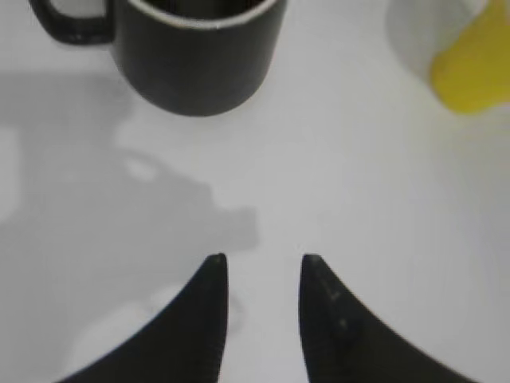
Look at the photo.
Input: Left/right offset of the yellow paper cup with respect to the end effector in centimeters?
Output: right: 12.1
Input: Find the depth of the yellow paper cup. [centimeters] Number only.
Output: 22.9
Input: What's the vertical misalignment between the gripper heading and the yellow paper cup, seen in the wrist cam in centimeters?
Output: up: 4.9
